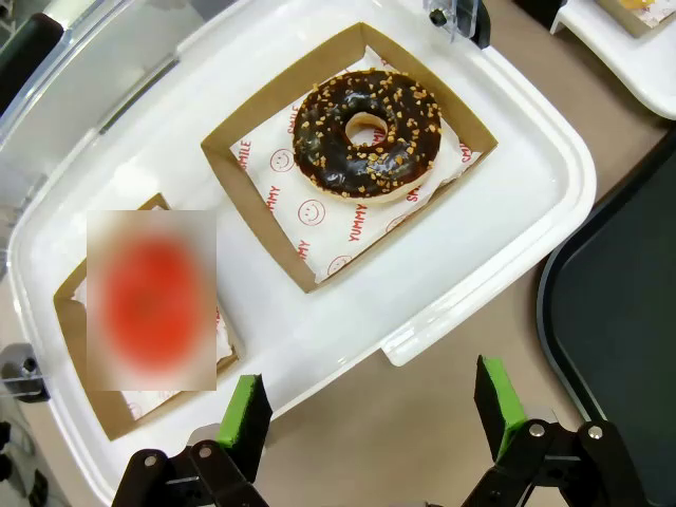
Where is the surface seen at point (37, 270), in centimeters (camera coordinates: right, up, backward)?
(-30.7, -1.2, -30.6)

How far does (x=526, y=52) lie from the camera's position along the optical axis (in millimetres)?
240

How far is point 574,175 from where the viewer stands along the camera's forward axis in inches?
7.99

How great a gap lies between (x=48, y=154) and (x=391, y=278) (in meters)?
0.329

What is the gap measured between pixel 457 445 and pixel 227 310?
17.8 cm

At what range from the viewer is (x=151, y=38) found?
264mm

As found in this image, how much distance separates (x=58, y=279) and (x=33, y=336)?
62mm

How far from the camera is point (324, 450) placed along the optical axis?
23.3 cm

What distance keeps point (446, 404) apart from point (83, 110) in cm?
37.4

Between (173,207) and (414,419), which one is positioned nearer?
(414,419)

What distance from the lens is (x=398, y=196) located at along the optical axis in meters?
0.225

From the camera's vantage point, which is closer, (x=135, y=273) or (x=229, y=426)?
(x=229, y=426)

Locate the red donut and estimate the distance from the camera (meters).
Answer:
(153,301), 0.230 meters

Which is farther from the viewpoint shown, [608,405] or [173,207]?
[173,207]

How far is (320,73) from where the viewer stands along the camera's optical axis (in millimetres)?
249

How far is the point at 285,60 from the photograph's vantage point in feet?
0.904

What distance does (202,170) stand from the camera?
27.6cm

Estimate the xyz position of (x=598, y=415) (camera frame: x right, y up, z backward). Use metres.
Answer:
(0.173, -0.104, -0.198)
